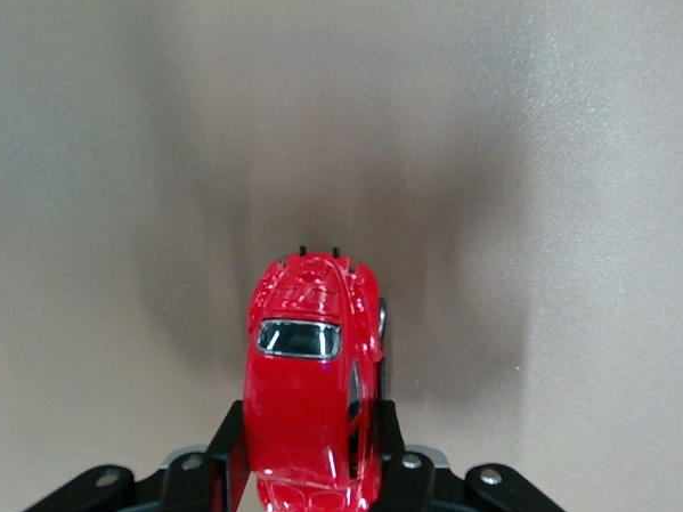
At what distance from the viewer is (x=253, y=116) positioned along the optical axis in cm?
15.6

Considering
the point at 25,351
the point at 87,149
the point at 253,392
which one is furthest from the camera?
the point at 25,351

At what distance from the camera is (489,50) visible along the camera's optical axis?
0.134 meters

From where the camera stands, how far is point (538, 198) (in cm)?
14.2

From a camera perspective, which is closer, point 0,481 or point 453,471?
point 453,471

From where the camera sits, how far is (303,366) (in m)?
0.131

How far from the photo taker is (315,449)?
0.438 ft

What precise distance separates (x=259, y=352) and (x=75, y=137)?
119 mm

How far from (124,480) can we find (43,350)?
13.6cm

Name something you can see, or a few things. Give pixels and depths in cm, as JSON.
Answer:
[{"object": "red beetle toy", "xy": [308, 401], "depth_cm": 13.2}]

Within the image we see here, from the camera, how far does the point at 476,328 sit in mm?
158

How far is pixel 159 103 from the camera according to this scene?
163mm

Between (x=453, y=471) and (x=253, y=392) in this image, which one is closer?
(x=253, y=392)

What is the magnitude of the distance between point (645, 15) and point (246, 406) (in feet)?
0.531

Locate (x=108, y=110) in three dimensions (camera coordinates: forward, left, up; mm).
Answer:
(168, 89, 56)

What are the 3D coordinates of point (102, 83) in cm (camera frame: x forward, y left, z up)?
(16.6, 9.1, 6.5)

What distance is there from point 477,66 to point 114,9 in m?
0.129

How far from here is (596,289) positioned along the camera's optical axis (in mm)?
145
